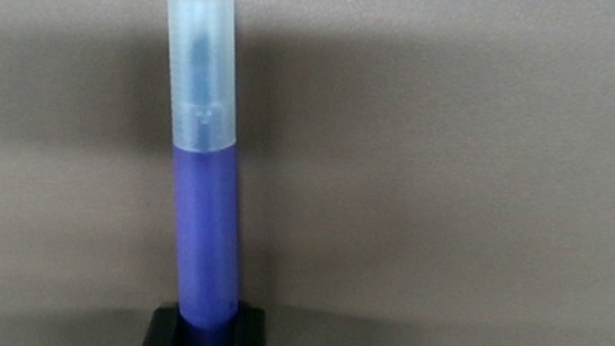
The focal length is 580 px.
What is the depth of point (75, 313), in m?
0.15
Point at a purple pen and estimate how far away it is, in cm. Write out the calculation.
Pixel: (199, 21)
Edge pixels: (177, 237), (237, 236)
Size in pixels = sqrt((237 - 177)**2 + (237 - 236)**2) = 60 px
Real size ~ 1.4 cm
Distance = focal length * real size / size in pixels = 580 * 1.4 / 60 = 13.5 cm
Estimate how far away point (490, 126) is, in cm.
14.1
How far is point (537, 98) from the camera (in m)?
0.14
